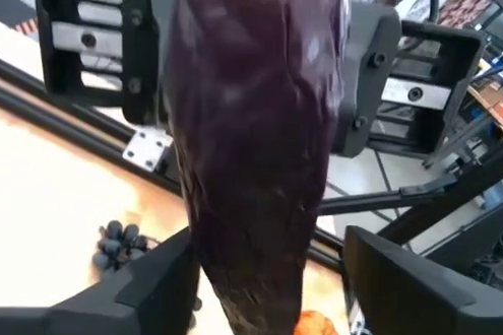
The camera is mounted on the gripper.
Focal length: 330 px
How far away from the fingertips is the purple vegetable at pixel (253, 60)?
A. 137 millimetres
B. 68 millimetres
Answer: B
